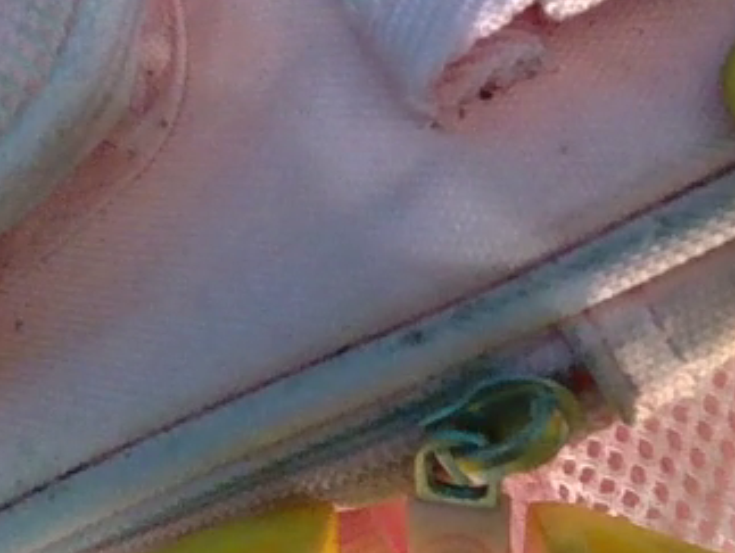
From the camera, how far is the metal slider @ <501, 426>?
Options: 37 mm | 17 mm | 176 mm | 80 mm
80 mm
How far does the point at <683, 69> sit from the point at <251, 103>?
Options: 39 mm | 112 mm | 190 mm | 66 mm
39 mm
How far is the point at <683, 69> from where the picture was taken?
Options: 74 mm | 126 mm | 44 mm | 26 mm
74 mm
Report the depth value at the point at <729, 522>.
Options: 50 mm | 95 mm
95 mm
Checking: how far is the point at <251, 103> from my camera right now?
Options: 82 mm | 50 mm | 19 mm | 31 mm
82 mm
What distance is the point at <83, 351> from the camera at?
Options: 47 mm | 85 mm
85 mm
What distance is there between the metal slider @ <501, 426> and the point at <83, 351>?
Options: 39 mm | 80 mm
39 mm
